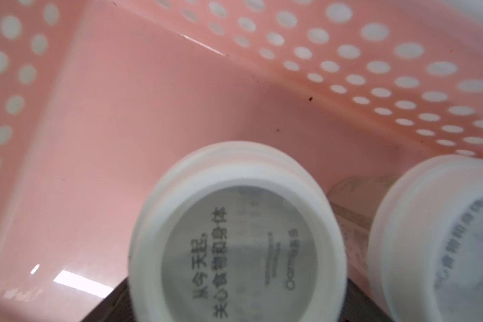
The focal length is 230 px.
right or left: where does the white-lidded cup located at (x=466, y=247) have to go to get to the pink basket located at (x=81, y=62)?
left
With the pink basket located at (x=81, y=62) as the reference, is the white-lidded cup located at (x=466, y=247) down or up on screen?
down
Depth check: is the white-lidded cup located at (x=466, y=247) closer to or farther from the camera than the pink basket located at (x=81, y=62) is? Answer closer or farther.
closer
